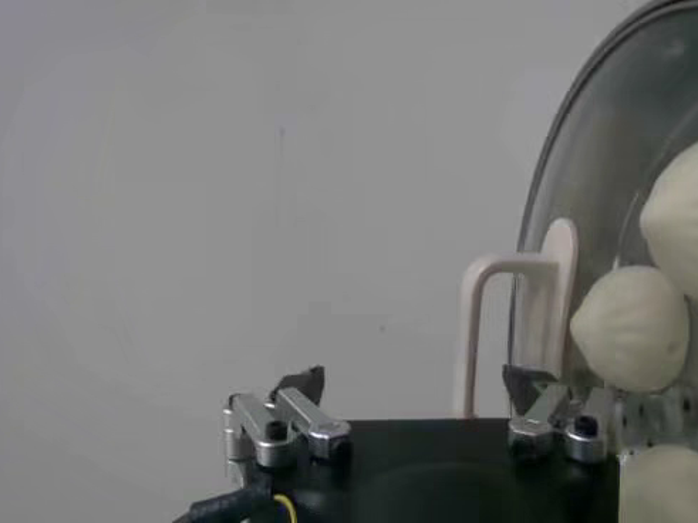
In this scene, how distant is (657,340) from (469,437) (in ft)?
0.486

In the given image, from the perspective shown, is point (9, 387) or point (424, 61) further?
point (9, 387)

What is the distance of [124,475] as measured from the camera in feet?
1.951

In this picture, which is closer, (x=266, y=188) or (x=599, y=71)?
(x=599, y=71)

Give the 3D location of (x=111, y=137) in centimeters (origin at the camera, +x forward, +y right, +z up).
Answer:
(57.6, -27.8, 14.6)

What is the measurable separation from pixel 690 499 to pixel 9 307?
0.688 m

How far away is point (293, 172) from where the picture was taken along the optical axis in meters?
0.561

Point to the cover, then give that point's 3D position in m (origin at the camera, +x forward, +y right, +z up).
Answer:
[602,171], at (0.275, 0.157, 0.056)

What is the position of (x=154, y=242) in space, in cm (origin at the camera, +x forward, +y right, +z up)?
(57.8, -23.0, 2.3)

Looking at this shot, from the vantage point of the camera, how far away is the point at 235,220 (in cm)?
56.9

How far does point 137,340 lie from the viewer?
0.585 metres

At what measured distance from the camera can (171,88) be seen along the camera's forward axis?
0.569m

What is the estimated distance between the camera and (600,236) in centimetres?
29.6

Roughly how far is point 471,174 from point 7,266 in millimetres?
563

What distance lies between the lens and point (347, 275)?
1.845 ft

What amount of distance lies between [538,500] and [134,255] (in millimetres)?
554

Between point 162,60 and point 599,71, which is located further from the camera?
point 162,60

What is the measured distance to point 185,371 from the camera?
58.3cm
